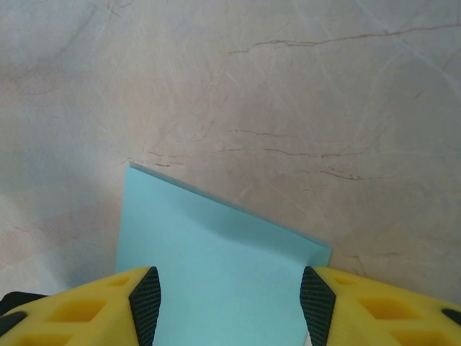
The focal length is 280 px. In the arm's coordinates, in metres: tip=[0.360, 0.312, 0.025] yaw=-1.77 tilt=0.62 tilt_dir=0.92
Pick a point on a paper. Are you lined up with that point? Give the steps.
Paper: pixel (216, 259)
Where the gripper would land, going straight down: (251, 262)
Offset right in the picture ~ -0.017 m
Offset up in the picture ~ -0.003 m
Picture right, in the arm's axes = (cos(yaw), sin(yaw)) = (cos(-1.77), sin(-1.77)) = (-0.198, -0.980)
Picture up, in the arm's axes = (-sin(yaw), cos(yaw)) = (0.980, -0.198)
Move = offset right * picture right + offset up * picture up = -0.017 * (-0.198, -0.980) + (-0.003) * (0.980, -0.198) = (0.000, 0.017) m
Goal = tip + move = (0.360, 0.312) + (0.000, 0.017) = (0.360, 0.329) m
Distance to move = sqrt(0.000**2 + 0.017**2) = 0.017 m
Lined up (within 0.02 m)? 0.017 < 0.02, so yes
